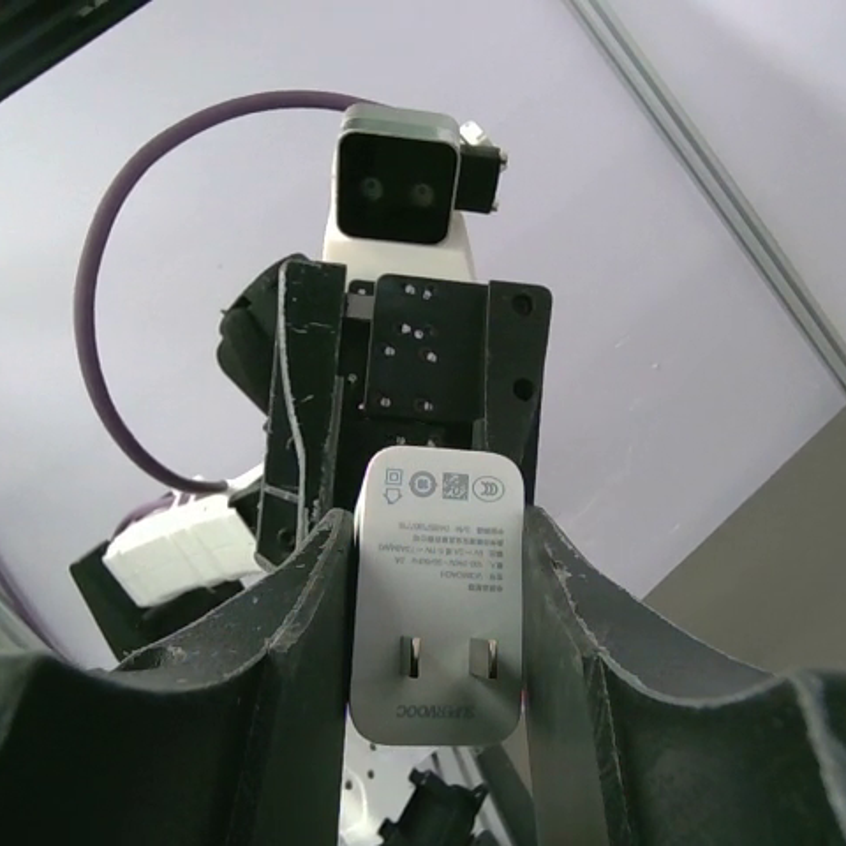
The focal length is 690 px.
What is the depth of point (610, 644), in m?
0.079
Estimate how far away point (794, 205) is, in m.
0.866
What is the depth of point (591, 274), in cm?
91.4
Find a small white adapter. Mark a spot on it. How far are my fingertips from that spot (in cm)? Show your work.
Where the fingertips would meet: at (442, 522), depth ~ 14.9 cm
Small white adapter: at (437, 515), depth ~ 13.1 cm
Forward = object depth - fingertip depth = 13.1 - 14.9 = -1.8 cm
Right of the fingertips ~ 0.0 cm
Down from the fingertips ~ -0.4 cm
Straight-line distance = sqrt(forward**2 + right**2 + down**2) = sqrt((-1.8)**2 + 0.0**2 + (-0.4)**2) = 1.8 cm
